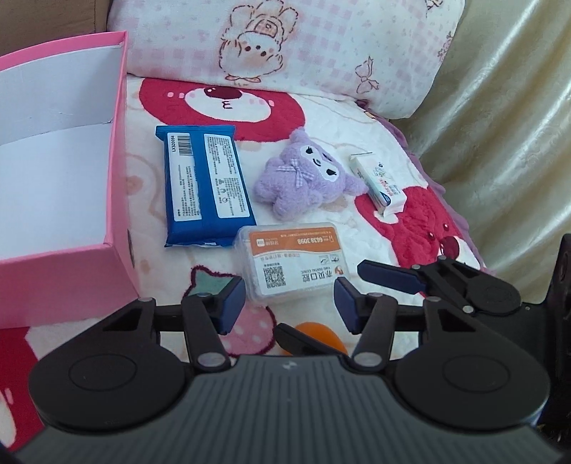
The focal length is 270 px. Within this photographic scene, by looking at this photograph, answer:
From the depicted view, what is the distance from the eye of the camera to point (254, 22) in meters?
0.267

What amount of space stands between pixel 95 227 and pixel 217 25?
0.266 metres

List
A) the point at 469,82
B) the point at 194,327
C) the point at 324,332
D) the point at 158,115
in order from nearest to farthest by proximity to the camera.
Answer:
1. the point at 194,327
2. the point at 324,332
3. the point at 158,115
4. the point at 469,82

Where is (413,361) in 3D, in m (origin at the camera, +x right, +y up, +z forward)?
(0.032, -0.036, 0.056)

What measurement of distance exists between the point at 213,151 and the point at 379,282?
0.602 ft

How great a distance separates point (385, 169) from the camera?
33.0 cm

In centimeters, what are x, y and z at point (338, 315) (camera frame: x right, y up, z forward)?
(4.3, -8.1, 21.5)

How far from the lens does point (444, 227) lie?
333mm

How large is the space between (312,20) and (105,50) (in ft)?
0.891

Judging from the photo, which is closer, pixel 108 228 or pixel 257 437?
pixel 257 437

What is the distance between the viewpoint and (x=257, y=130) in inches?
11.89

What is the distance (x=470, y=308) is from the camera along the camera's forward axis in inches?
4.82

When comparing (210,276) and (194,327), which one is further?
(210,276)

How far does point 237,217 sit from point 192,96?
0.608 ft

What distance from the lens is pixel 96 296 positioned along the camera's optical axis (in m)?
0.110

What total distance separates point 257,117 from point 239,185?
0.420 feet

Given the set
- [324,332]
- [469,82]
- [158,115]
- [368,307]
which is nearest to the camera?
[368,307]

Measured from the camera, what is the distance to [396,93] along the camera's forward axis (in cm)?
45.9

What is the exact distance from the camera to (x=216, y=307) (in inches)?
4.01

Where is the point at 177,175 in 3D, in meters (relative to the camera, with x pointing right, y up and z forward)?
(-0.092, 0.038, 0.205)

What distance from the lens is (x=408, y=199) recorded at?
33.8cm

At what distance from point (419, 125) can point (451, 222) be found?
1.400ft

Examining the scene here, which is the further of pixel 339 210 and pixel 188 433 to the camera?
pixel 339 210
